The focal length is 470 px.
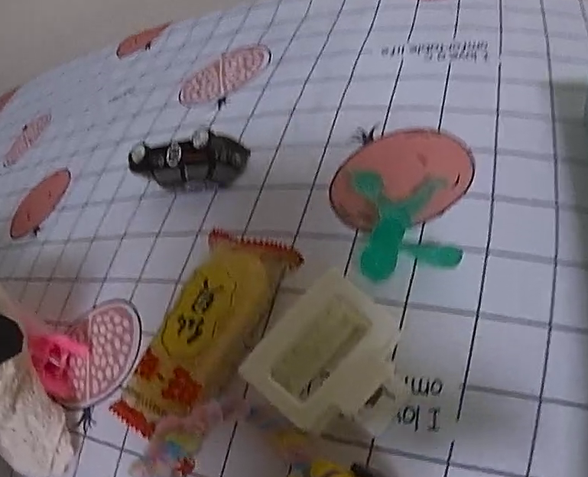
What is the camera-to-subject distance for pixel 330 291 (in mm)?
164

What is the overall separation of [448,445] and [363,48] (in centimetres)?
24.9

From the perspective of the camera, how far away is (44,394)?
202 millimetres

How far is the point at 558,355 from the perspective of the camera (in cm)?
15.0

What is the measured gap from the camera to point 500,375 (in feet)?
0.506

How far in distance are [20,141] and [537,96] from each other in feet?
1.599

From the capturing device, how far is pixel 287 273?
213 millimetres

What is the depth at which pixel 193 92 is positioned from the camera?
13.36 inches

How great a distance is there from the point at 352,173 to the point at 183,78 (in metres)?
0.198

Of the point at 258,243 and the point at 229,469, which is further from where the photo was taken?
the point at 258,243

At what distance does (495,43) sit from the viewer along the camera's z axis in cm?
25.8

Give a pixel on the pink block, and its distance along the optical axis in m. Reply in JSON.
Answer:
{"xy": [56, 358], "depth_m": 0.229}

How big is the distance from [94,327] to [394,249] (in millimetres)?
169

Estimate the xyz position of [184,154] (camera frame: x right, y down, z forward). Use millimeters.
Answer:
(-58, -47, 246)

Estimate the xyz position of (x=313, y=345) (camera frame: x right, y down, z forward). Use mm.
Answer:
(7, 37, 160)

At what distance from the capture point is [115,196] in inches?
11.94

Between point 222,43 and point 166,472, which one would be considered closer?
point 166,472

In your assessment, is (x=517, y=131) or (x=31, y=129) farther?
(x=31, y=129)
